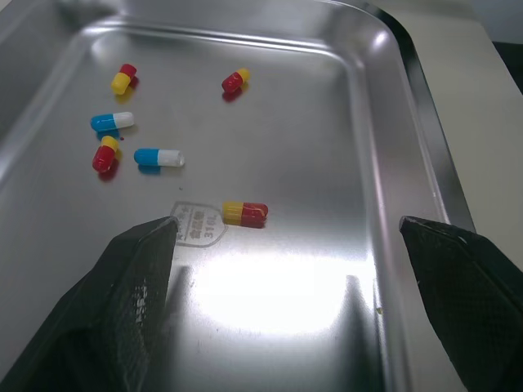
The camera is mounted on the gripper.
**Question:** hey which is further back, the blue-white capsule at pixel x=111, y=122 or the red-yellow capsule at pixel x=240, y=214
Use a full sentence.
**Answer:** Between the blue-white capsule at pixel x=111, y=122 and the red-yellow capsule at pixel x=240, y=214, the one lying at greater depth is the blue-white capsule.

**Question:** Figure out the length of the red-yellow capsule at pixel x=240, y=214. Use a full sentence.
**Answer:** The actual length of the red-yellow capsule at pixel x=240, y=214 is close to 1.8 cm.

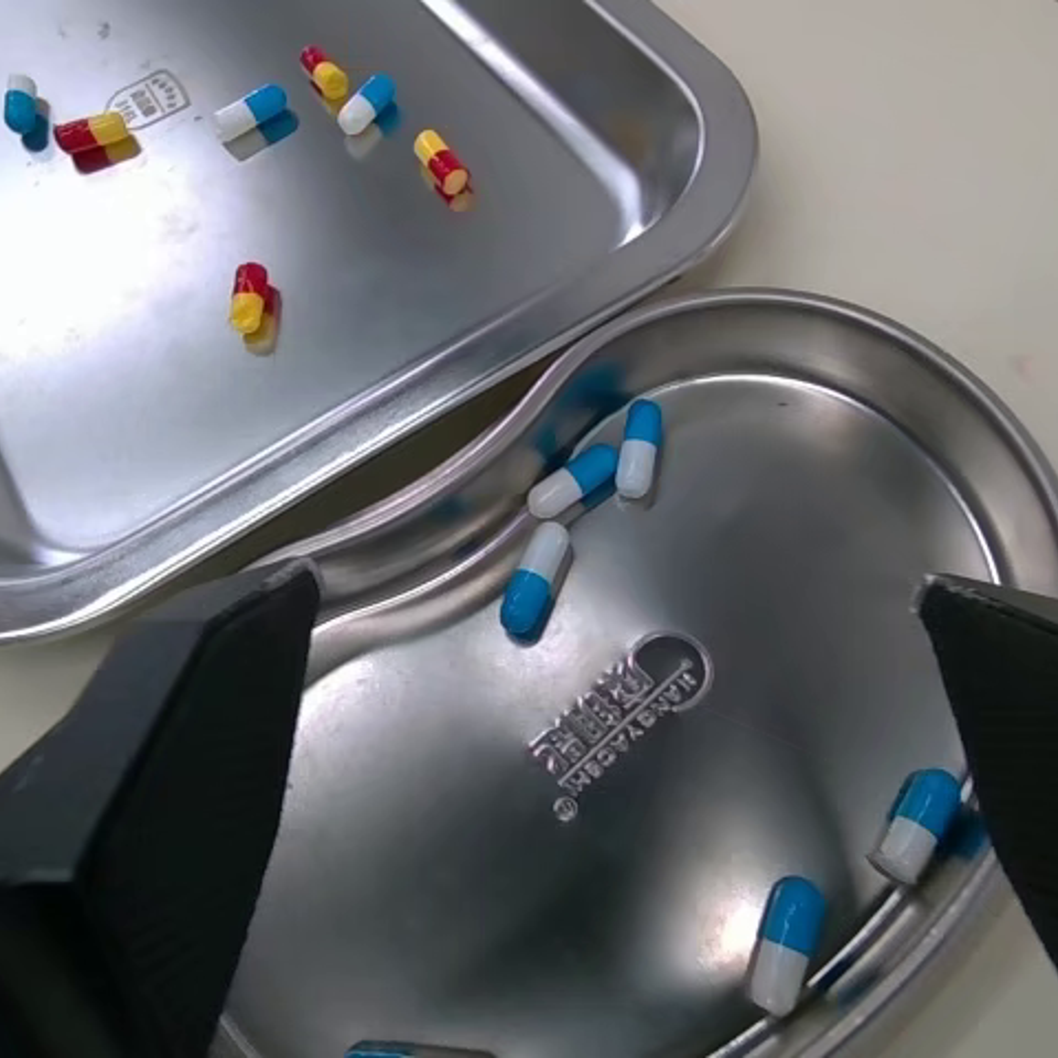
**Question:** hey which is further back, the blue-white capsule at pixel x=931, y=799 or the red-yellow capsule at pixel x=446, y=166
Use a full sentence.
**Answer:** Between the blue-white capsule at pixel x=931, y=799 and the red-yellow capsule at pixel x=446, y=166, the one lying at greater depth is the red-yellow capsule.

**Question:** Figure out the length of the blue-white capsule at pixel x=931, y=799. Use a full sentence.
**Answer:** The actual length of the blue-white capsule at pixel x=931, y=799 is close to 2.0 cm.

